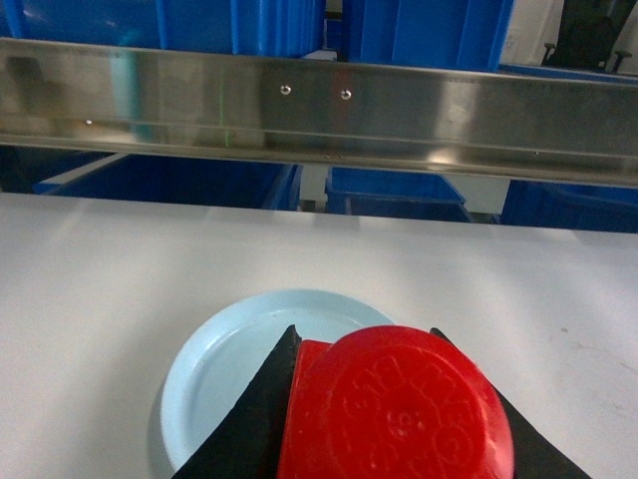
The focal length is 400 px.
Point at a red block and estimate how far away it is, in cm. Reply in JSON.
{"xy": [394, 409], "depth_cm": 6.3}
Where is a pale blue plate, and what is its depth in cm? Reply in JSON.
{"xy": [230, 360], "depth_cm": 30.3}
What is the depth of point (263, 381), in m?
0.072
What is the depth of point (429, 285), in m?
0.402
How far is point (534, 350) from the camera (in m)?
0.346
